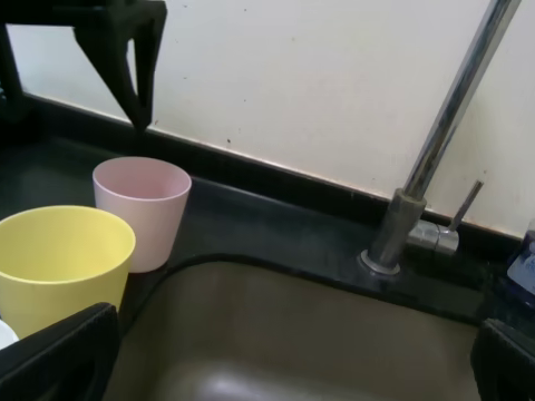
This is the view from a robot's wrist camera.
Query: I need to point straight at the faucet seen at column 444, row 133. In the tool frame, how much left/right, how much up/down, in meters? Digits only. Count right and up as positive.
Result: (0.148, -0.038)
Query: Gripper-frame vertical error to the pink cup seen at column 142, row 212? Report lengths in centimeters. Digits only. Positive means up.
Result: -6.7
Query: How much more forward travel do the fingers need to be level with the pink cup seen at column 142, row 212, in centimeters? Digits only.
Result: 18.1
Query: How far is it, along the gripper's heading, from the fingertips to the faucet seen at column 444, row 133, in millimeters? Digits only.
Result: 303
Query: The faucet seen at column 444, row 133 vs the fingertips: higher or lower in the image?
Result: higher
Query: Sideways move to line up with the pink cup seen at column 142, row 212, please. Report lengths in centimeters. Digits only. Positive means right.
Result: -12.6
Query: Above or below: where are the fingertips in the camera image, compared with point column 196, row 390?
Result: above
